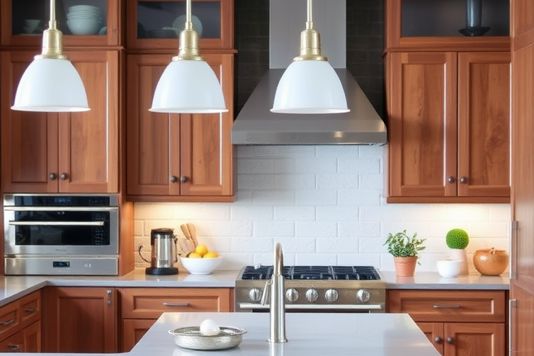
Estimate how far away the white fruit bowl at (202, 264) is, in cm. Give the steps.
Edge pixels: (180, 263), (219, 264)
Real span ≈ 23.8 cm
Span in pixels = √((219 - 180)² + (264 - 263)²) = 39 px
Focal length ≈ 990 px
Distance from the camera = focal length × real span / span in pixels = 990 × 23.8 / 39 = 604.2 cm
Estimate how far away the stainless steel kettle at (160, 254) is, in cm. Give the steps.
Edge pixels: (162, 228), (162, 275)
Real span ≈ 28.5 cm
Span in pixels = 275 - 228 = 47 px
Distance from the camera = focal length × real span / span in pixels = 990 × 28.5 / 47 = 600.3 cm
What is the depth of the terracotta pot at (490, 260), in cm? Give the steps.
Edge pixels: (473, 261), (508, 261)
Real span ≈ 21.3 cm
Span in pixels = 508 - 473 = 35 px
Distance from the camera = focal length × real span / span in pixels = 990 × 21.3 / 35 = 602.5 cm
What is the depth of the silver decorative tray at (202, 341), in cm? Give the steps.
Edge pixels: (169, 333), (245, 333)
Real span ≈ 25.2 cm
Span in pixels = 245 - 169 = 76 px
Distance from the camera = focal length × real span / span in pixels = 990 × 25.2 / 76 = 328.3 cm
